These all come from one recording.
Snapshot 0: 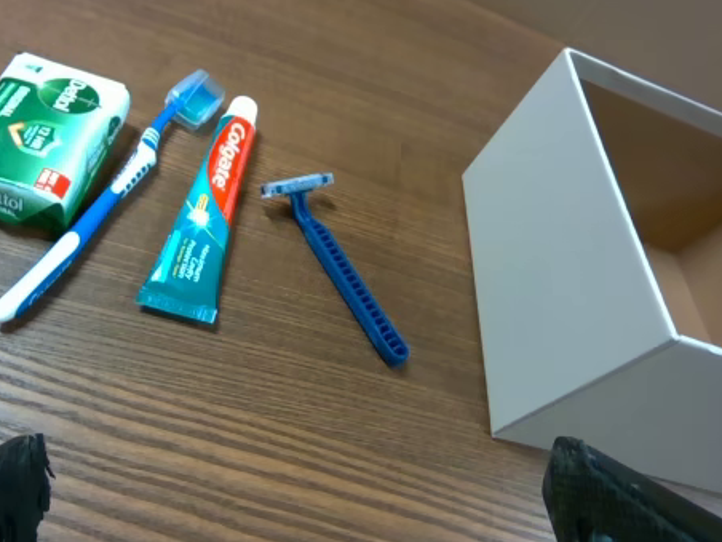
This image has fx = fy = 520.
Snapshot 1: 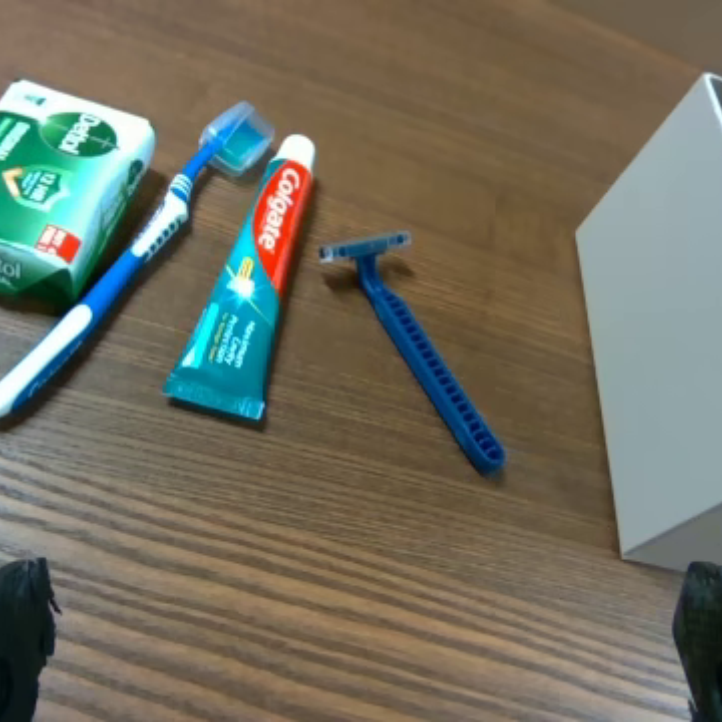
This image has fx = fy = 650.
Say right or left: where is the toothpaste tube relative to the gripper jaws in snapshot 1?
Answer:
Left.
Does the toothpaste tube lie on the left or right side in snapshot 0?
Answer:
Left.
